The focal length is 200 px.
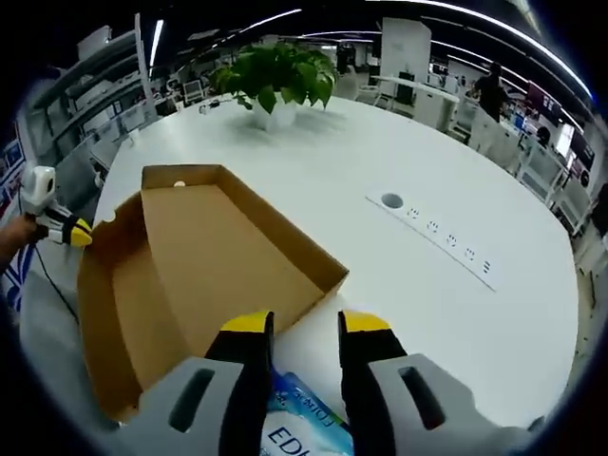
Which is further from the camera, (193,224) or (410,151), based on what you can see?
(410,151)

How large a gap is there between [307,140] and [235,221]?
1.113 feet

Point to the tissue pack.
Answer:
(299, 432)

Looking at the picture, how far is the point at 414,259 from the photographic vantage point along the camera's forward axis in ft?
0.814

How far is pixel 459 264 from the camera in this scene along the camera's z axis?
23.4 cm

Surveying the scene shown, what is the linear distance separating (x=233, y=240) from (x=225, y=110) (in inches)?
36.00

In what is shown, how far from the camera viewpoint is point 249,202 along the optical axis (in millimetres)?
288

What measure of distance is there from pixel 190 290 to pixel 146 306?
14.8 centimetres

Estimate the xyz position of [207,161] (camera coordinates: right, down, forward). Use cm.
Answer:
(-25.6, -16.6, 46.4)

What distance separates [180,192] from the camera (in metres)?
0.281

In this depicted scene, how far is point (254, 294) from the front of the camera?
0.583ft

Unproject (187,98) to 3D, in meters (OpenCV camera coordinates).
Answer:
(-3.031, -3.248, 3.753)

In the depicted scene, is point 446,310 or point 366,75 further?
point 366,75

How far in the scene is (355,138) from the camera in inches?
20.24

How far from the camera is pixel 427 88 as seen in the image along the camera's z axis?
2050 millimetres

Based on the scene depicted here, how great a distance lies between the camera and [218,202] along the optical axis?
0.981ft

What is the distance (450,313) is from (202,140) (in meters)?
0.779

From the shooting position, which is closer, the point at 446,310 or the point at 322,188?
the point at 446,310
